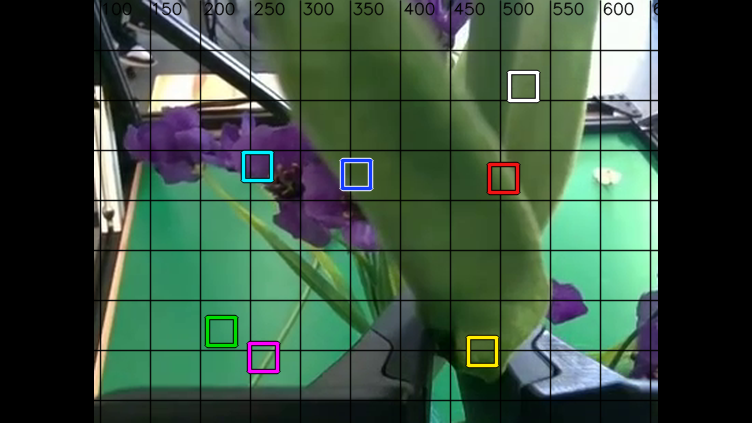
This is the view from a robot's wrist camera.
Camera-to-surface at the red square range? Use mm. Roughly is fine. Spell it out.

Sixty-seven millimetres.

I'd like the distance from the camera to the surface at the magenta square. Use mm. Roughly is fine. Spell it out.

Four hundred ten millimetres.

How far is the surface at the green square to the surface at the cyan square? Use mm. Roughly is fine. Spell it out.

Three hundred forty millimetres.

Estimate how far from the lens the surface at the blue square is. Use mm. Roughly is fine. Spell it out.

Sixty-seven millimetres.

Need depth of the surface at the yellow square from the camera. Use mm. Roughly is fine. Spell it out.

Seventy-one millimetres.

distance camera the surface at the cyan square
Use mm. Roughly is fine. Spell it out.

One hundred thirty millimetres.

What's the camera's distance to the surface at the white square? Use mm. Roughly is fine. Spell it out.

Seventy millimetres.

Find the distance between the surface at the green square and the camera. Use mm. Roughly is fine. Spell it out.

Four hundred twenty-five millimetres.

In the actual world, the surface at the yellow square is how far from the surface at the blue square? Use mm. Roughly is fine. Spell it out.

Thirty-five millimetres.

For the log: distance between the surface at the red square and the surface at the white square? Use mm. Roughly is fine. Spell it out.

Sixteen millimetres.

